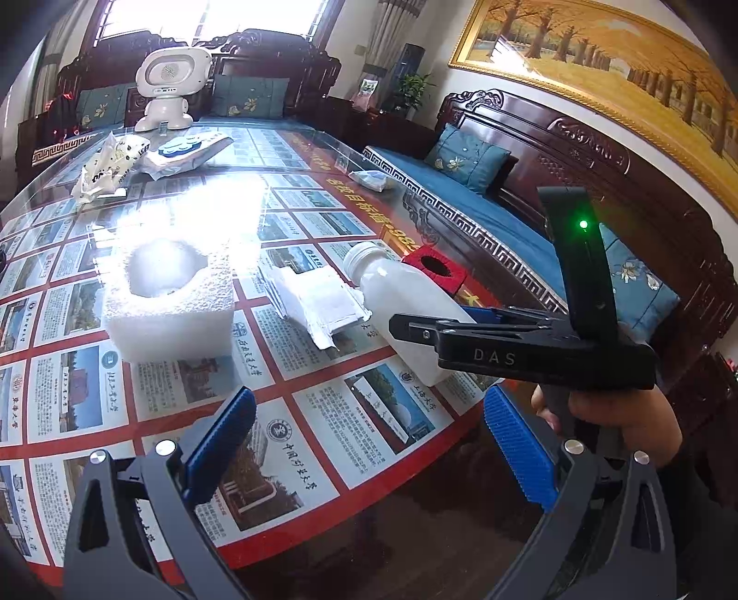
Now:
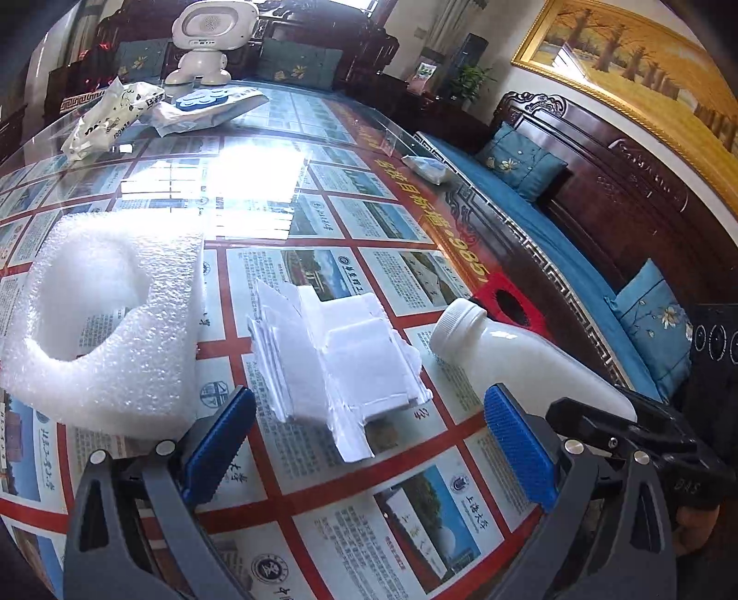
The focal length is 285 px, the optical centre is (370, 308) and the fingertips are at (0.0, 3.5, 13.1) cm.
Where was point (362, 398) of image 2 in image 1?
[328, 320]
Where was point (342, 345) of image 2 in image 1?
[312, 293]
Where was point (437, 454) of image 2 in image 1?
[385, 357]
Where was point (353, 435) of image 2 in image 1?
[323, 337]
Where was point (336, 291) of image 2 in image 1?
[305, 269]
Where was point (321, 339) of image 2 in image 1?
[299, 292]
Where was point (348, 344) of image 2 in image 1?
[316, 293]
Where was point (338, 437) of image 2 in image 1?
[315, 337]
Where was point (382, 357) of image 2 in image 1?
[338, 297]
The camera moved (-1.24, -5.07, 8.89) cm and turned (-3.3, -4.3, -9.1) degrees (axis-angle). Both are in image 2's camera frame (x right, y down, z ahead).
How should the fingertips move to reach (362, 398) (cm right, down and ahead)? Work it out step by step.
Match in image 1: (328, 320)
Lens distortion: small
Without the rotation = (328, 320) rotated by (3.3, 4.3, 9.1) degrees = (350, 299)
Parallax in y = 299 - 398 = -99 px
Pixels from centre = 299 - 308 = -9 px
Depth = (focal length * move down - pixels from centre * move ahead) / parallax = (285 * (-5.07) - (-9) * 8.89) / (-99) = (-1444.95 - (-80.01)) / (-99) = -1364.94 / (-99) = 13.8 cm
Right of the camera: about -0.4 cm
Down from the camera: about 4.5 cm
From the fingertips = (right, down, depth) - fingertips = (-0.4, 4.5, 13.8) - (0.0, 3.5, 13.1) = (-0.4, 1.0, 0.7) cm
Would the fingertips close on that exact spot? maybe
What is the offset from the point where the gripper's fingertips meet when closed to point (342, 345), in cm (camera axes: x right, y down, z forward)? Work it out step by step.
Match in image 1: (312, 293)
Lens distortion: small
Without the rotation = (312, 293) rotated by (3.3, 4.3, 9.1) degrees = (338, 270)
Parallax in y = 270 - 345 = -75 px
Pixels from centre = 270 - 308 = -38 px
Depth = (focal length * move down - pixels from centre * move ahead) / parallax = (285 * (-5.07) - (-38) * 8.89) / (-75) = (-1444.95 - (-337.82)) / (-75) = -1107.13 / (-75) = 14.8 cm
Right of the camera = (x - centre x) * depth / focal length = (342 - 370) * 14.8 / 285 = -1.5 cm
Down from the camera = (y - centre y) * depth / focal length = (345 - 308) * 14.8 / 285 = 1.9 cm
From the fingertips = (right, down, depth) - fingertips = (-1.5, 1.9, 14.8) - (0.0, 3.5, 13.1) = (-1.5, -1.6, 1.7) cm
Would the fingertips close on that exact spot? no
